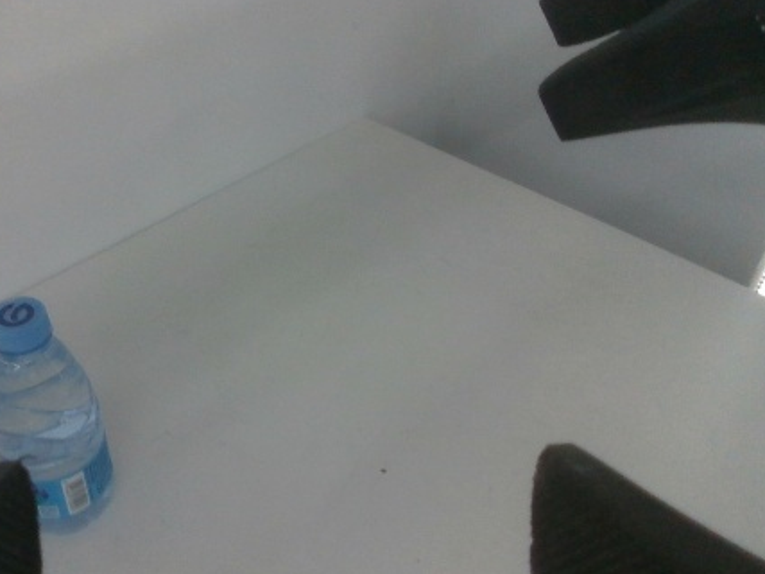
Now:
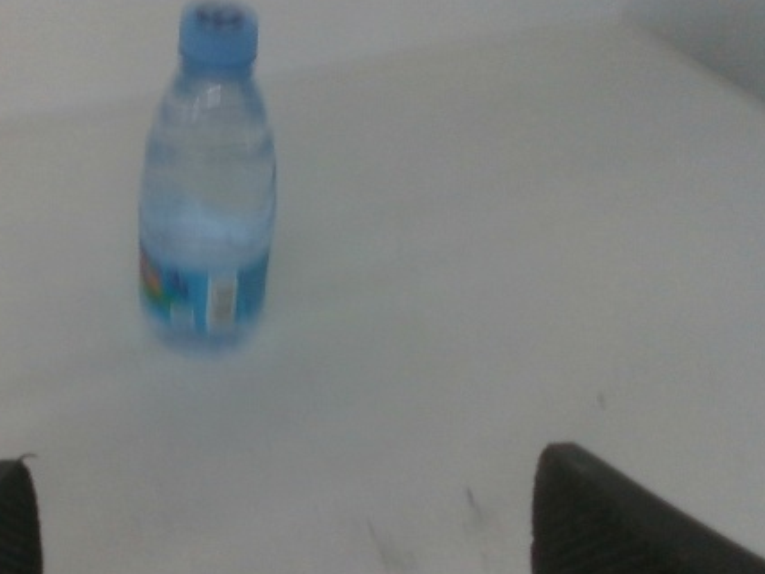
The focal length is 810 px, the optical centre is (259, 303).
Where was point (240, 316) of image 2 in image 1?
[94, 494]
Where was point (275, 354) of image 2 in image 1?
[136, 507]
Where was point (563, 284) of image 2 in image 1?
[352, 373]
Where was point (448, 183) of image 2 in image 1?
[252, 305]
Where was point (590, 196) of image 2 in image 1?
[365, 284]
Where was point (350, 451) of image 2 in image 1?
out of view
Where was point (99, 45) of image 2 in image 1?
out of view
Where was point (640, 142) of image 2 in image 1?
[399, 221]
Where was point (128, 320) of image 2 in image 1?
hidden
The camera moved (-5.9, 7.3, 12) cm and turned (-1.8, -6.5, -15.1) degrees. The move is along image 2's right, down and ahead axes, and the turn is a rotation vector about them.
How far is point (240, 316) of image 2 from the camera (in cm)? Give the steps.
Same point in image 1: (94, 494)
Lens distortion: small
Without the rotation = (94, 494) rotated by (1.8, 6.5, 15.1) degrees = (148, 428)
Disparity in y = 428 - 316 = 112 px
Pixels from centre = 428 - 303 = 125 px
Depth = (focal length * move down - pixels from centre * move ahead) / disparity = (810 * 7.3 - 125 * 12) / 112 = (5913 - 1500) / 112 = 4413 / 112 = 39.4 cm
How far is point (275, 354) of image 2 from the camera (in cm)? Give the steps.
Same point in image 1: (136, 507)
Lens distortion: small
Without the rotation = (136, 507) rotated by (1.8, 6.5, 15.1) degrees = (184, 451)
Disparity in y = 451 - 354 = 97 px
Pixels from centre = 451 - 303 = 148 px
Depth = (focal length * move down - pixels from centre * move ahead) / disparity = (810 * 7.3 - 148 * 12) / 97 = (5913 - 1776) / 97 = 4137 / 97 = 42.6 cm
